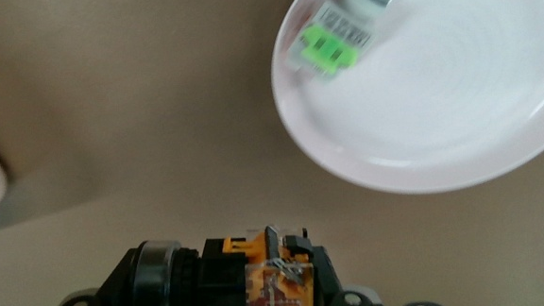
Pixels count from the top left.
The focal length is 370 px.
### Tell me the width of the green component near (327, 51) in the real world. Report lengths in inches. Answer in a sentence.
It's about 0.8 in across.

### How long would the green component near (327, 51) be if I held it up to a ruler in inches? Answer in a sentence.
It's 1.3 in long.

